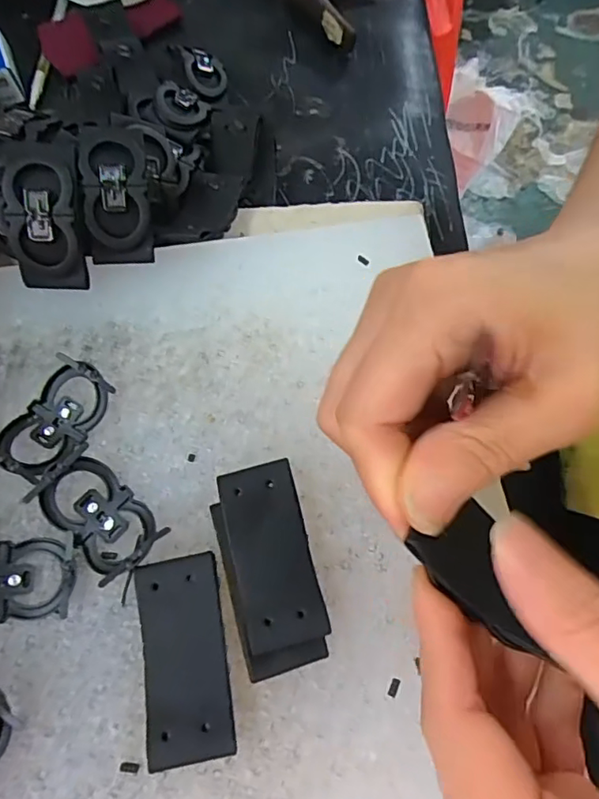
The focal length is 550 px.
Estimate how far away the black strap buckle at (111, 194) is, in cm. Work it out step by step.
Edge pixels: (108, 126), (122, 264)
True size: about 5.9 cm
Apparent size = sqrt((122 - 108)^2 + (264 - 126)^2) = 139 px
Distance from the camera = focal length * true size / apparent size = 550 * 5.9 / 139 = 23.3 cm
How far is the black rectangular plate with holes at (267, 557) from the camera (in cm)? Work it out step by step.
Edge pixels: (247, 469), (292, 647)
True size: about 6.3 cm
Apparent size = sqrt((292 - 247)^2 + (647 - 469)^2) = 184 px
Distance from the camera = focal length * true size / apparent size = 550 * 6.3 / 184 = 18.8 cm
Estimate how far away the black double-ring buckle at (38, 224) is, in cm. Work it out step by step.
Edge pixels: (32, 141), (49, 288)
True size: about 6.1 cm
Apparent size = sqrt((49 - 32)^2 + (288 - 141)^2) = 148 px
Distance from the camera = focal length * true size / apparent size = 550 * 6.1 / 148 = 22.7 cm
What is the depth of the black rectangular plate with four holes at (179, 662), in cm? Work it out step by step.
Edge pixels: (172, 559), (192, 763)
True size: about 6.7 cm
Apparent size = sqrt((192 - 172)^2 + (763 - 559)^2) = 205 px
Distance from the camera = focal length * true size / apparent size = 550 * 6.7 / 205 = 18.0 cm
